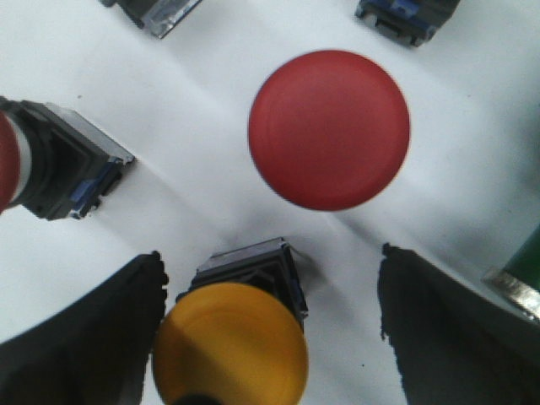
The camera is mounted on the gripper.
true width of the red button at (329, 128): 38 millimeters
the white table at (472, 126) vs the yellow button at (229, 344) farther: the white table
